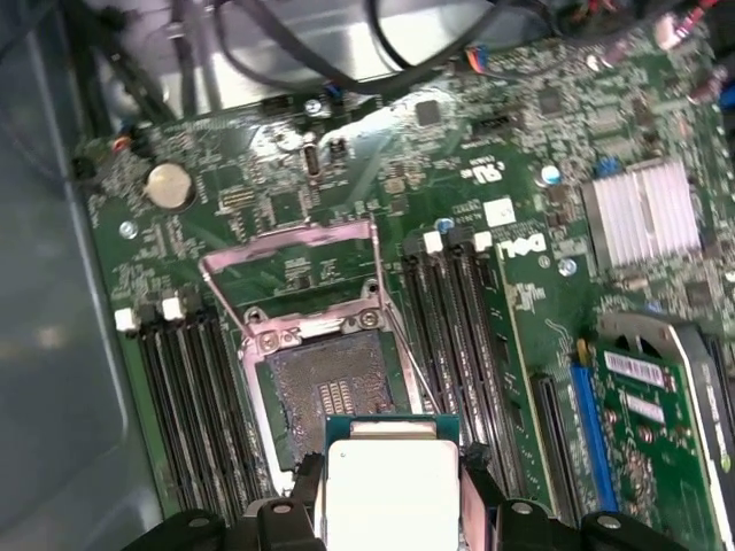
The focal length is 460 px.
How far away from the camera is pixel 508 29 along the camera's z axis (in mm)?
220

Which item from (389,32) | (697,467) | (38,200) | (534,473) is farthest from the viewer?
(389,32)

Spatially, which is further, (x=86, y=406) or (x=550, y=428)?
(x=550, y=428)

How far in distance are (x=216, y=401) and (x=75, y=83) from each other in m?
0.168

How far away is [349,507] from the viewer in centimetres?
14.4

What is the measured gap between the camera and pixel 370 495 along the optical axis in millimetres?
141

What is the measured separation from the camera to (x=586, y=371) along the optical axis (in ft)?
0.678

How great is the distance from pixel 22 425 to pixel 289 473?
0.109m

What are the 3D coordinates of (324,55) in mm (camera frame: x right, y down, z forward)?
(-20, -111, 223)

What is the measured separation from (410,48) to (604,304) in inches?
6.17

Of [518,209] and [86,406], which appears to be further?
[518,209]

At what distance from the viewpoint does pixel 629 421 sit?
0.182m

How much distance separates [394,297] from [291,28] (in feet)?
0.465

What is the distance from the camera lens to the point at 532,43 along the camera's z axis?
215 millimetres

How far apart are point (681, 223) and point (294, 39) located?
18.6 cm

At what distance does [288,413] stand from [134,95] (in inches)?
6.60

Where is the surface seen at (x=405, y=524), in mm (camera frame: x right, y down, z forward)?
(13, 77, 143)

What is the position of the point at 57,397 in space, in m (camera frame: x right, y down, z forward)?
(-0.111, 0.042, 0.162)

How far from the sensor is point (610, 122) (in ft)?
0.708

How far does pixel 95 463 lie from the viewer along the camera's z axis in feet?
0.575

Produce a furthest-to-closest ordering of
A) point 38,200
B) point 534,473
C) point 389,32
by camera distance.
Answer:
point 389,32, point 534,473, point 38,200

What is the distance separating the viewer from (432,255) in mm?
199

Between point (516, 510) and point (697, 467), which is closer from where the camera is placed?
point (516, 510)
